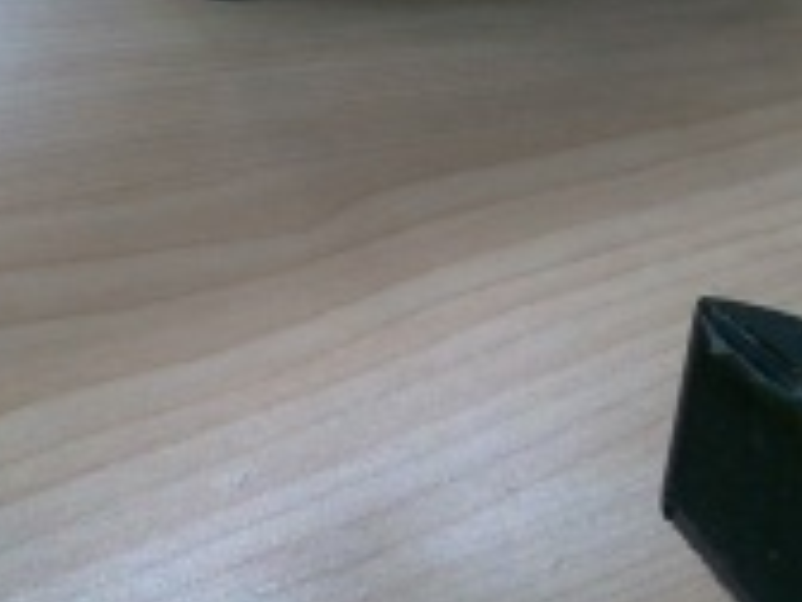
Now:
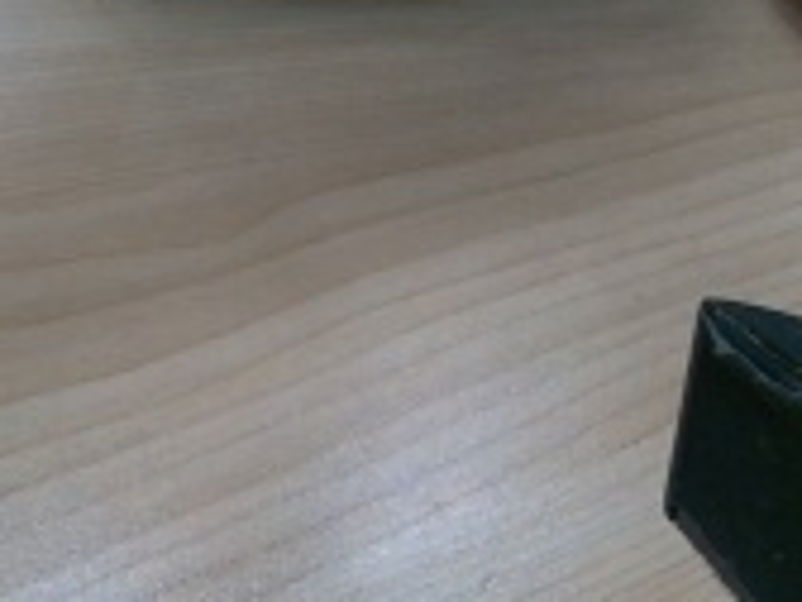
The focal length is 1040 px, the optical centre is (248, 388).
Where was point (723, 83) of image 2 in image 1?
out of view
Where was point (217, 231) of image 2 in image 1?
[294, 223]
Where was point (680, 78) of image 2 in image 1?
[760, 73]
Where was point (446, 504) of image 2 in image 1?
[519, 488]
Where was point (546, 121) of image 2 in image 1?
[622, 116]
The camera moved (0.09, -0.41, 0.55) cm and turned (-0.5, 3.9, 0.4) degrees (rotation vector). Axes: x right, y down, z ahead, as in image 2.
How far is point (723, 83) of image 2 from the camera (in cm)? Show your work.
In image 1: out of view, so can't triangulate
Depth ≈ 29.2 cm
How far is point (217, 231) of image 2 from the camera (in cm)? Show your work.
In image 1: (294, 223)
Lens distortion: small
Without the rotation = (294, 223) rotated by (0.5, -3.9, -0.4) degrees = (222, 214)
Shift in y = 214 - 231 = -17 px
Pixels from centre = 214 - 388 = -174 px
Depth = (focal length * move down - pixels from centre * move ahead) / shift = (1040 * (-0.41) - (-174) * 0.55) / (-17) = (-426.4 - (-95.7)) / (-17) = -330.7 / (-17) = 19.5 cm
